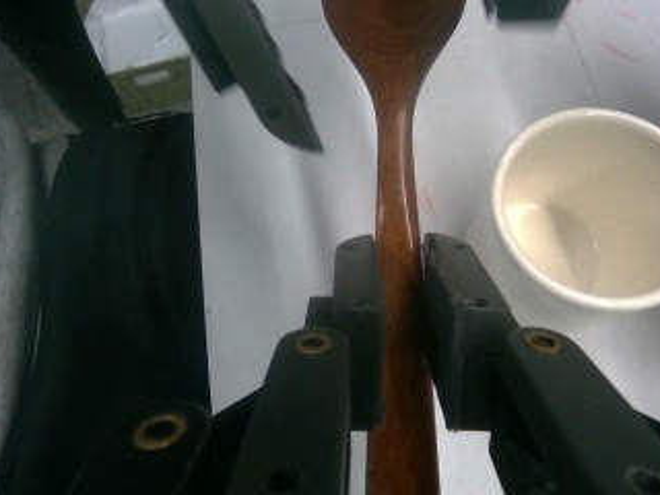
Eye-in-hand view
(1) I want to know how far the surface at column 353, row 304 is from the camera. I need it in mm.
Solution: Roughly 75 mm.
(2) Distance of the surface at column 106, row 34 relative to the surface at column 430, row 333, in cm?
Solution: Somewhere around 100.2 cm.
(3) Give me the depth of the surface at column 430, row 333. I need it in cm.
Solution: Depth: 8.8 cm.
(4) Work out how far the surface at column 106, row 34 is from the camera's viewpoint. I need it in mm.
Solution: Maybe 880 mm.
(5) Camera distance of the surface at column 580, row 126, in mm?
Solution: It's 136 mm away.
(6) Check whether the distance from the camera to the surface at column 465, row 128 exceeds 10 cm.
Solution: yes
